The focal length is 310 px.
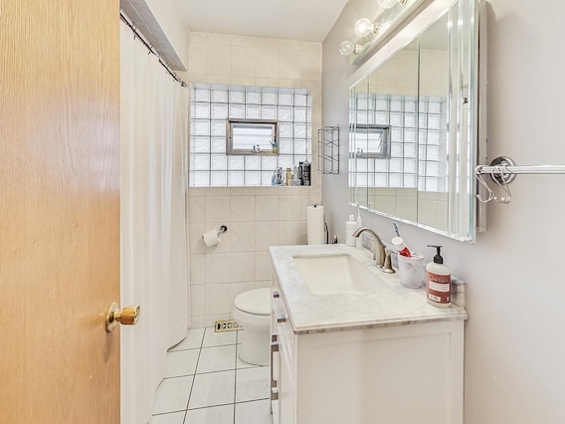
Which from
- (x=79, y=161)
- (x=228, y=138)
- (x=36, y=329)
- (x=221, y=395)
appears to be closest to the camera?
(x=36, y=329)

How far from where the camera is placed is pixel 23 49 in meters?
0.45

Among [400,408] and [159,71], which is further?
[159,71]

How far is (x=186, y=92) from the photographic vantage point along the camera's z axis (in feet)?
7.85

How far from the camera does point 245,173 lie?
2778mm

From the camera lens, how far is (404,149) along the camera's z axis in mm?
1362

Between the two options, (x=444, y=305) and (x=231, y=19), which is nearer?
(x=444, y=305)

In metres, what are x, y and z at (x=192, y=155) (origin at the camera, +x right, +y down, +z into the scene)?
(-0.76, -0.48, 2.67)

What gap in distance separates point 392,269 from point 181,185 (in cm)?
168

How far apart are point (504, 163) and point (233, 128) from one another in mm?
2238

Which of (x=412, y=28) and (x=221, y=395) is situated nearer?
(x=412, y=28)

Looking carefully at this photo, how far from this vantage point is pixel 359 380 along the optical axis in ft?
2.94

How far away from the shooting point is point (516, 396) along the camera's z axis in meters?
0.79

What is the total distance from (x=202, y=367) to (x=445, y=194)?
187 cm

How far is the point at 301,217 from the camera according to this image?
8.91ft

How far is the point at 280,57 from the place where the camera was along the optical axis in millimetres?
2569

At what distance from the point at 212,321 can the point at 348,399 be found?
1.96 metres

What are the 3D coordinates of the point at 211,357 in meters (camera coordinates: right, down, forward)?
(-0.50, 1.03, 2.21)

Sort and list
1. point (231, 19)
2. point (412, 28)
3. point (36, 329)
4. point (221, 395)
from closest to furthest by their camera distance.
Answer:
point (36, 329) → point (412, 28) → point (221, 395) → point (231, 19)

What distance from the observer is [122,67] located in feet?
4.56

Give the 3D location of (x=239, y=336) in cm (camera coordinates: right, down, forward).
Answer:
(-34, 99, 247)

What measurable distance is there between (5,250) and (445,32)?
50.0 inches

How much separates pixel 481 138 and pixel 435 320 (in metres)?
0.55
